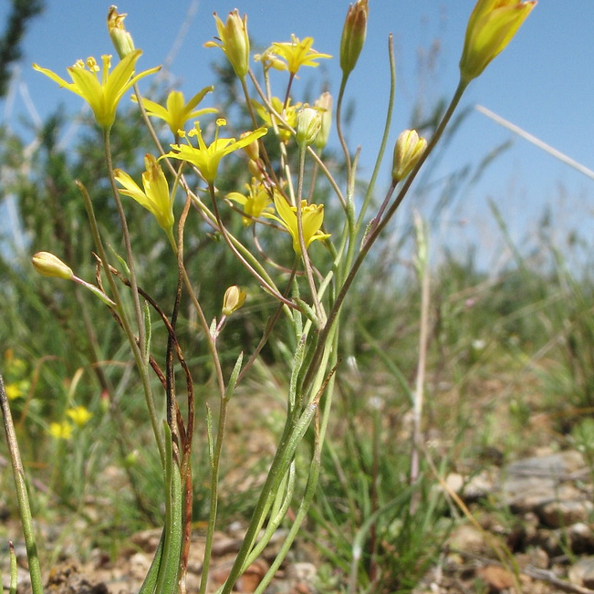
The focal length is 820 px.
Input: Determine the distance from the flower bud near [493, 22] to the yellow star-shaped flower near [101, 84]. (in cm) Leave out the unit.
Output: 6.2
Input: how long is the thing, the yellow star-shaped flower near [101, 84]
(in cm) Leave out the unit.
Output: 2.0
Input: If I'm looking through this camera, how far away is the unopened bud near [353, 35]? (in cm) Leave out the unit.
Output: 14.4
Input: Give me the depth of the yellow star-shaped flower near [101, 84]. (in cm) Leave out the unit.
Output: 13.4
